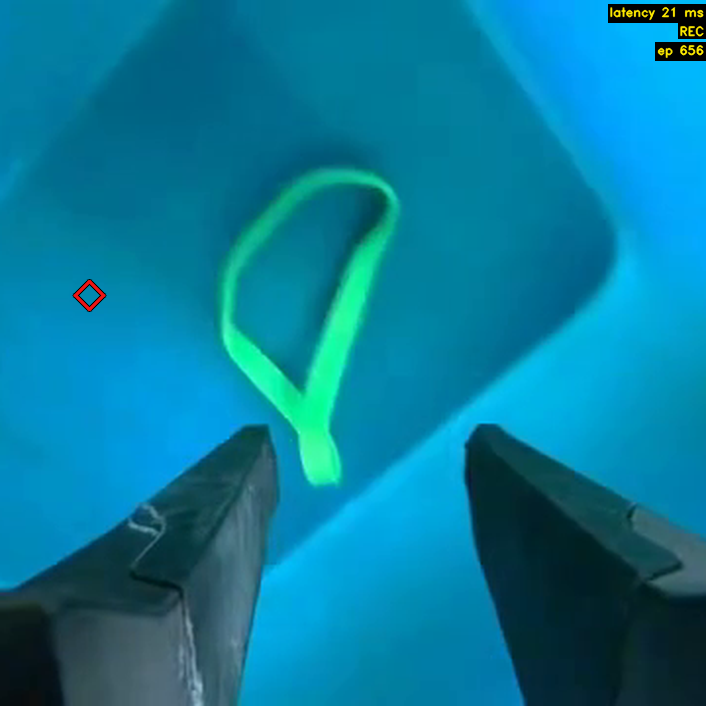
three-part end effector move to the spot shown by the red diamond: Left by 5.6cm; up by 2.1cm; forward by 2.6cm.
